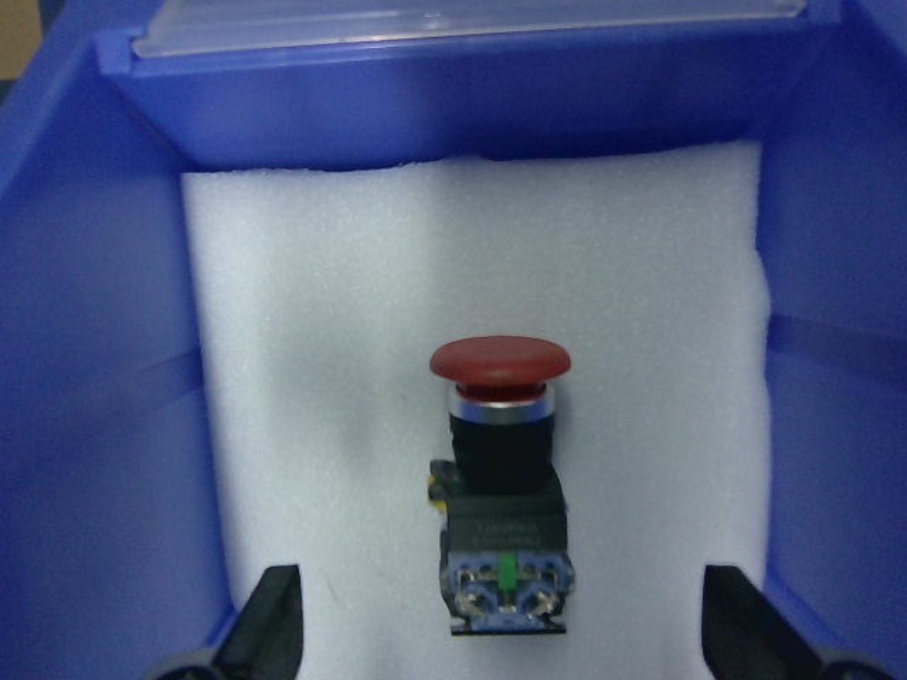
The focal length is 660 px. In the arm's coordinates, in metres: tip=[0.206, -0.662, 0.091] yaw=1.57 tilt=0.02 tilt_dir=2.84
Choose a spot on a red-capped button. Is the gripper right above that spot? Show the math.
Red-capped button: at (500, 475)
Spot straight below the gripper: (503, 550)
Offset right in the picture ~ 0.000 m
Offset up in the picture ~ 0.020 m
Picture right, in the arm's axes = (cos(yaw), sin(yaw)) = (cos(1.57), sin(1.57)) = (0.001, 1.000)
Picture up, in the arm's axes = (-sin(yaw), cos(yaw)) = (-1.000, 0.001)
Move = offset right * picture right + offset up * picture up = 0.000 * (0.001, 1.000) + 0.020 * (-1.000, 0.001) = (-0.020, 0.000) m
Target = tip + move = (0.206, -0.662) + (-0.020, 0.000) = (0.186, -0.662) m
Distance to move = sqrt((-0.020)**2 + 0.000**2) = 0.02000 m
Lined up (within 0.02 m)? 0.02000 >= 0.02, so no
